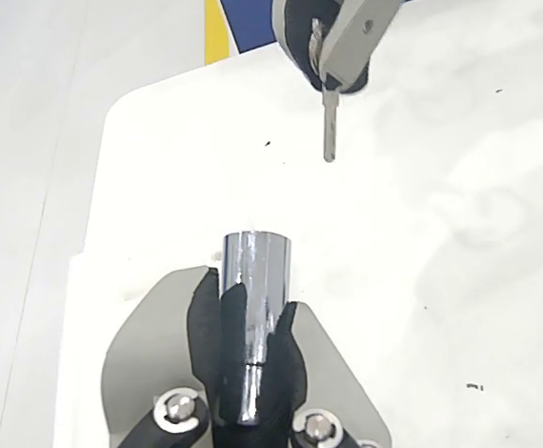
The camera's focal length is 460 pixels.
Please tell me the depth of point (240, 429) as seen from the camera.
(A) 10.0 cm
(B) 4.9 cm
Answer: A
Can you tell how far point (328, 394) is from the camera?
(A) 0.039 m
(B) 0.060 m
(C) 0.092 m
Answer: C
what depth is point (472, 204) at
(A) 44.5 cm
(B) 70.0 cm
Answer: A
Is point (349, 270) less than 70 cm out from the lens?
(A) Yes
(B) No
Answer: A
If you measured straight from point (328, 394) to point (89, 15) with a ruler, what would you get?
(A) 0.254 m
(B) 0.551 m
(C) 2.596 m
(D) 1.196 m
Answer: C
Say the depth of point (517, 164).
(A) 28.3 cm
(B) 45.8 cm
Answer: B
